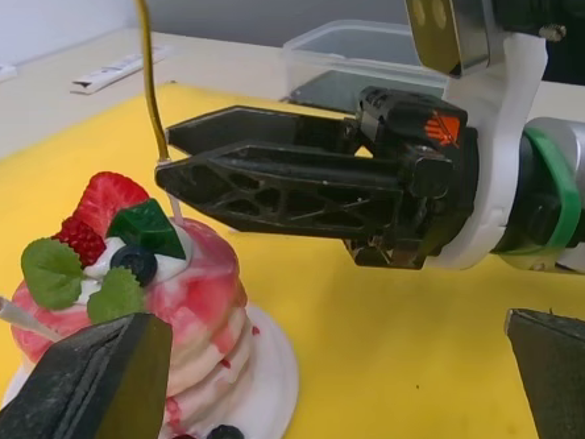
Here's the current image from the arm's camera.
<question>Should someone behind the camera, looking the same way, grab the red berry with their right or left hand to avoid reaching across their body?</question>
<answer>left</answer>
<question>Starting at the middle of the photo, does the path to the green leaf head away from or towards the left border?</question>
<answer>towards</answer>
